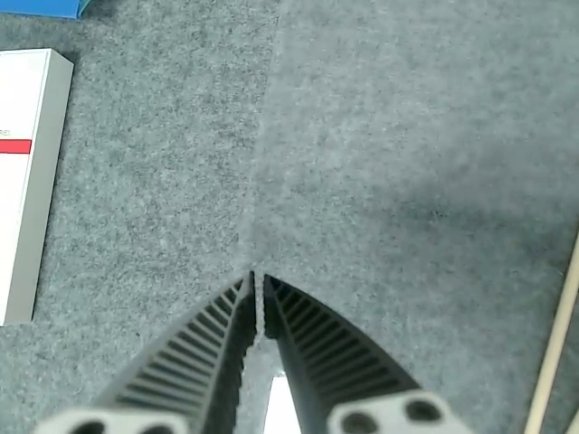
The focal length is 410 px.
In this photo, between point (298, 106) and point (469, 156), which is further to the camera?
point (298, 106)

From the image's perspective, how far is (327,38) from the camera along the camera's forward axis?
25.1cm

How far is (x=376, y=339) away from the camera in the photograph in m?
0.222

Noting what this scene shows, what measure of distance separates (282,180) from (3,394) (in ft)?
0.785

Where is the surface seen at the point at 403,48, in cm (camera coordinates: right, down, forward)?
(6.7, -9.8, 23.8)

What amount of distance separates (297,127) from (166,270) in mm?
121

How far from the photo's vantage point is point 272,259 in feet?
0.792

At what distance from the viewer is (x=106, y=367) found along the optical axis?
0.259 metres

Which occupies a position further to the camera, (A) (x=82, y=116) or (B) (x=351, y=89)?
(A) (x=82, y=116)

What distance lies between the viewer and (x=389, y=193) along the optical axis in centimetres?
23.0

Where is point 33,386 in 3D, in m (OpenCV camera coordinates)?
(-0.169, 0.112, 0.270)

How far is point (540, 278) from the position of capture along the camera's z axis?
0.677ft

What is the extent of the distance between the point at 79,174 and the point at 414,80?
22.7 cm

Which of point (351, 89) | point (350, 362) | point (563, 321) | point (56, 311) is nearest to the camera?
point (350, 362)

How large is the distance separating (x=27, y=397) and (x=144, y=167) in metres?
0.171

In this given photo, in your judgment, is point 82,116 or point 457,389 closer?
point 457,389

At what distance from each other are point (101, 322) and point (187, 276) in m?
0.066

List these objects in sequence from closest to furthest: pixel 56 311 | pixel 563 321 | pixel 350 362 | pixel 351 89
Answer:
pixel 350 362
pixel 563 321
pixel 351 89
pixel 56 311

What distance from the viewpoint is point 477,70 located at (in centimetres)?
22.7

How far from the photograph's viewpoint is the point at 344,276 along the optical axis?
23.0 centimetres

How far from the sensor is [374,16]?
0.245 meters

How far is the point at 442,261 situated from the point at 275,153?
11.4 centimetres

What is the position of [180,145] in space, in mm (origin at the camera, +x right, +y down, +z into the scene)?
(-70, -47, 267)
